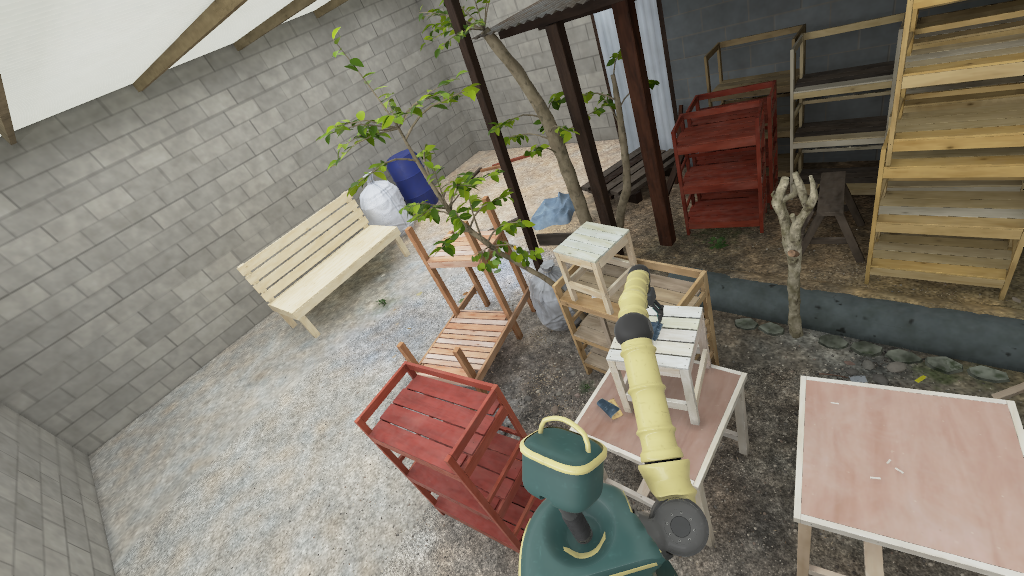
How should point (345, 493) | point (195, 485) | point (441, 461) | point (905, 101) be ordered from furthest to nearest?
point (195, 485), point (345, 493), point (905, 101), point (441, 461)

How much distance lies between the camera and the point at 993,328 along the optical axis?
7.623ft

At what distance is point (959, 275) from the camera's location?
8.678 feet

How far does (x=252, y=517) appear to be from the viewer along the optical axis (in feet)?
11.131

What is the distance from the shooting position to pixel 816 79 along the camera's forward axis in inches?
137.20

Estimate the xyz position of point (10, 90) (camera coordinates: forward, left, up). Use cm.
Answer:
(255.3, 292.0, 115.0)

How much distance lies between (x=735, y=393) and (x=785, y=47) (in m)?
3.466

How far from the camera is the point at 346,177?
669.3 cm

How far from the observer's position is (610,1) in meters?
2.677

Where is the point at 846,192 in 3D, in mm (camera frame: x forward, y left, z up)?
(3314, -2528, 722)

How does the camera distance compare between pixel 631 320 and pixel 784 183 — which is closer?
pixel 631 320

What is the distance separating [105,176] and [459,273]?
3938 mm

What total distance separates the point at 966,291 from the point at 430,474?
3449mm

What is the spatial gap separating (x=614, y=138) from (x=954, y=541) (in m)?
6.007

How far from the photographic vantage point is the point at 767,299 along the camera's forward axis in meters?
3.050

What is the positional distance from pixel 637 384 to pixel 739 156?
3464mm

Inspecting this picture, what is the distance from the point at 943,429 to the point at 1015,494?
25.5 cm

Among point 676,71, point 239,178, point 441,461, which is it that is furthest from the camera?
point 239,178

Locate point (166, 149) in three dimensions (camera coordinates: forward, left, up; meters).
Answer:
(5.081, 4.004, 1.605)

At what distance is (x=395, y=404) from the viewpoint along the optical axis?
2446 millimetres

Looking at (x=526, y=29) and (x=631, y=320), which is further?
(x=526, y=29)

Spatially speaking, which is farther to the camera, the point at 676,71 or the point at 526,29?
the point at 676,71

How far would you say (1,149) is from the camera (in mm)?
4185
